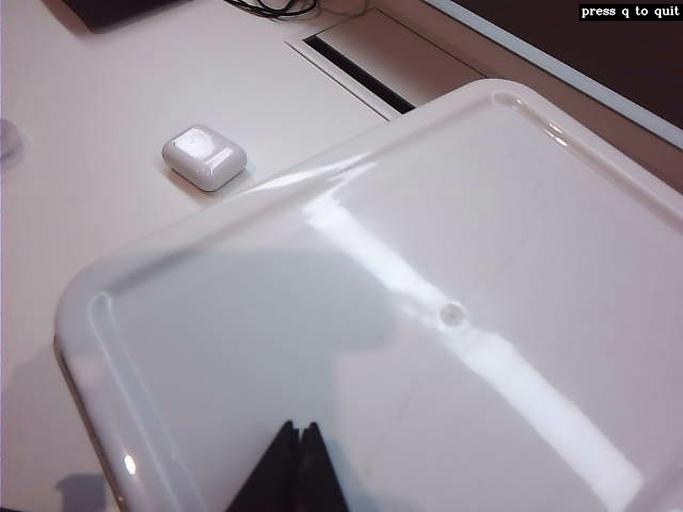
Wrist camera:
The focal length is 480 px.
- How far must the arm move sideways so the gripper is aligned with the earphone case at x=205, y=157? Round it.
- Left 0.10 m
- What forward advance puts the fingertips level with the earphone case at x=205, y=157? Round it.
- 0.27 m
